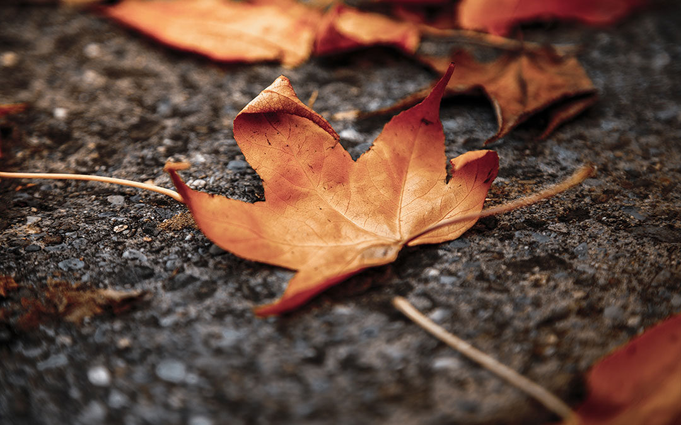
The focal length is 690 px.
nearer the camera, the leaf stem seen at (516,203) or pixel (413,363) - pixel (413,363)
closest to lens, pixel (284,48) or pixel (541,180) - pixel (541,180)
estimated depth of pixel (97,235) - 183 mm
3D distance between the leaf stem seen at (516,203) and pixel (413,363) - 59 mm
